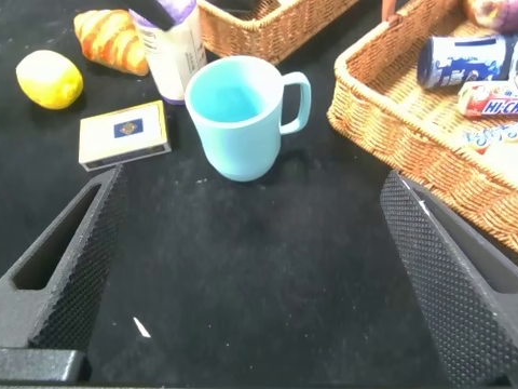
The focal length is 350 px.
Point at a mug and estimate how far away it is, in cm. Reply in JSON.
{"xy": [236, 103], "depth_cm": 33.4}
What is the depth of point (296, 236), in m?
0.318
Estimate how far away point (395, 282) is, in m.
0.287
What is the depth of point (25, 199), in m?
0.377
